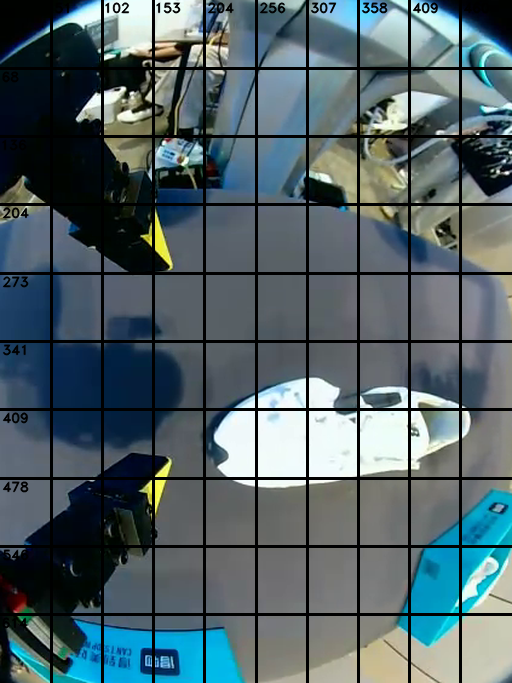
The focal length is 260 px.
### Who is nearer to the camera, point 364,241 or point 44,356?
point 44,356

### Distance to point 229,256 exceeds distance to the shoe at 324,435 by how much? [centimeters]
about 8.8 cm

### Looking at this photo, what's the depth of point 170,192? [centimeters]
about 29.4 cm

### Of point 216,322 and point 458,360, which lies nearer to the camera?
point 216,322

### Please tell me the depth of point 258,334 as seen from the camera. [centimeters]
about 28.9 cm

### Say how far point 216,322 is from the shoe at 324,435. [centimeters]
about 16.3 cm

